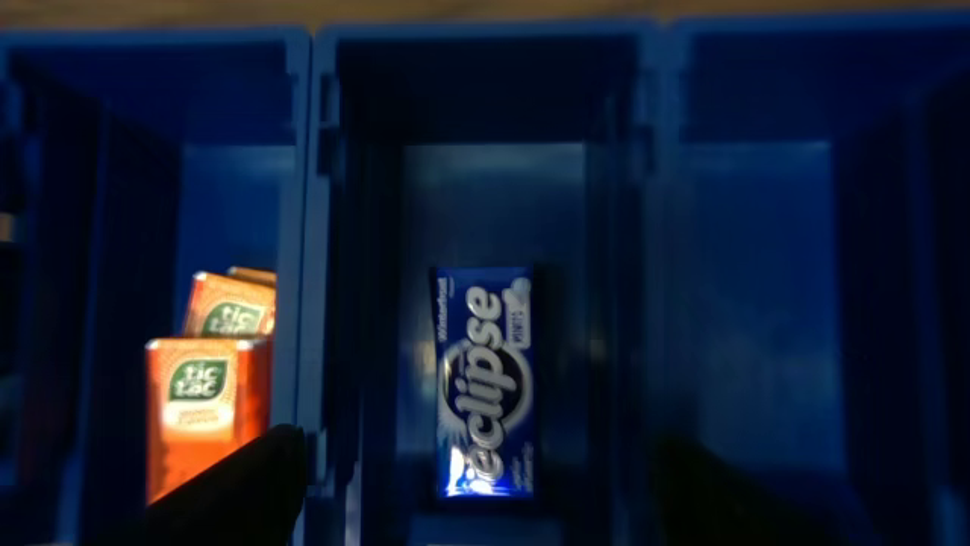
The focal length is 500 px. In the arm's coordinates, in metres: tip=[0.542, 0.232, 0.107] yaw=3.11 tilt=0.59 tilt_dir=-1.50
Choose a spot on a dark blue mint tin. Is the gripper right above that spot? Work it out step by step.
Dark blue mint tin: at (482, 294)
Spot straight below the gripper: (496, 390)
Gap right in the picture ~ -0.005 m
Gap up in the picture ~ 0.031 m
Picture right, in the arm's axes = (cos(yaw), sin(yaw)) = (cos(3.11), sin(3.11)) = (-1.000, 0.032)
Picture up, in the arm's axes = (-sin(yaw), cos(yaw)) = (-0.032, -1.000)
Move = gap right * picture right + gap up * picture up = -0.005 * (-1.000, 0.032) + 0.031 * (-0.032, -1.000) = (0.004, -0.031) m
New position = tip + move = (0.542, 0.232) + (0.004, -0.031) = (0.546, 0.201) m
Length of the move = sqrt(0.004**2 + (-0.031)**2) = 0.031 m
Lined up (within 0.02 m)? 0.031 >= 0.02, so no
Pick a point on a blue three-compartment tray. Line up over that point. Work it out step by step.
Blue three-compartment tray: at (713, 164)
Spot straight below the gripper: (496, 390)
Gap right in the picture ~ 0.088 m
Gap up in the picture ~ 0.092 m
Picture right, in the arm's axes = (cos(yaw), sin(yaw)) = (cos(3.11), sin(3.11)) = (-1.000, 0.032)
Picture up, in the arm's axes = (-sin(yaw), cos(yaw)) = (-0.032, -1.000)
Move = gap right * picture right + gap up * picture up = 0.088 * (-1.000, 0.032) + 0.092 * (-0.032, -1.000) = (-0.091, -0.089) m
New position = tip + move = (0.542, 0.232) + (-0.091, -0.089) = (0.451, 0.143) m
Length of the move = sqrt((-0.091)**2 + (-0.089)**2) = 0.127 m
Lined up before the move (within 0.02 m)? 0.127 >= 0.02, so no
